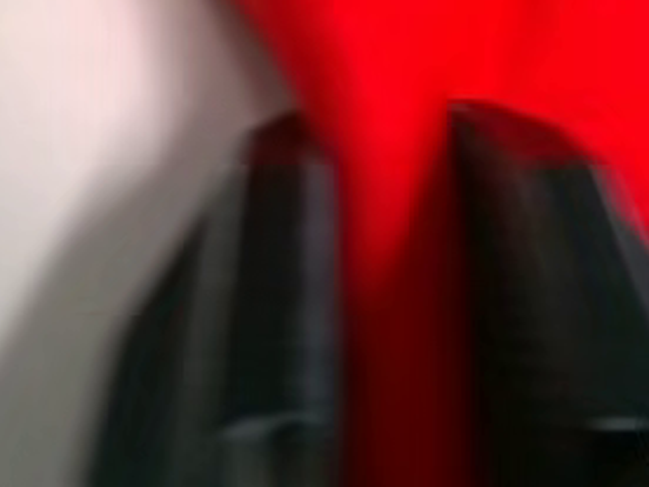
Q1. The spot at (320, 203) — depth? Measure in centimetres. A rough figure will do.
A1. 7 centimetres.

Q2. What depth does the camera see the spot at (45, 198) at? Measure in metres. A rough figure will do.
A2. 0.09 metres.

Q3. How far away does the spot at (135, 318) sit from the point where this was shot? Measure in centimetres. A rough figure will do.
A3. 7 centimetres.

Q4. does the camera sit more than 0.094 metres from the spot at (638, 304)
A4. No.

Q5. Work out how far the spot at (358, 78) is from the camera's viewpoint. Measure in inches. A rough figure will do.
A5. 3 inches.

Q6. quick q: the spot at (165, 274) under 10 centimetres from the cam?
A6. Yes.

